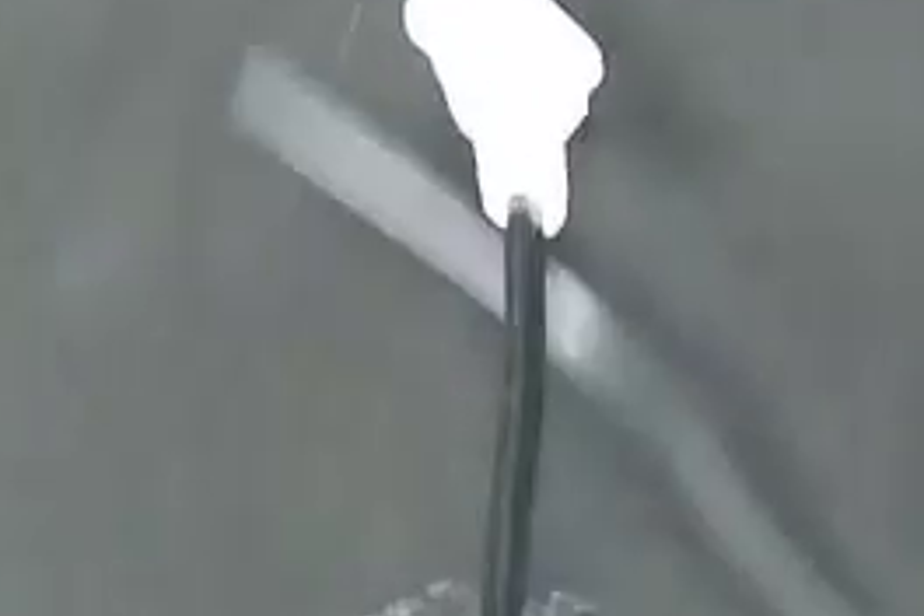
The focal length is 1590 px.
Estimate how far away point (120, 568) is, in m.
0.229
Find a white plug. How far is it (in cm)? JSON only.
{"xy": [519, 68], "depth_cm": 21.4}
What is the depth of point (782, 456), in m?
0.229
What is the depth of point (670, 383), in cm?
22.6
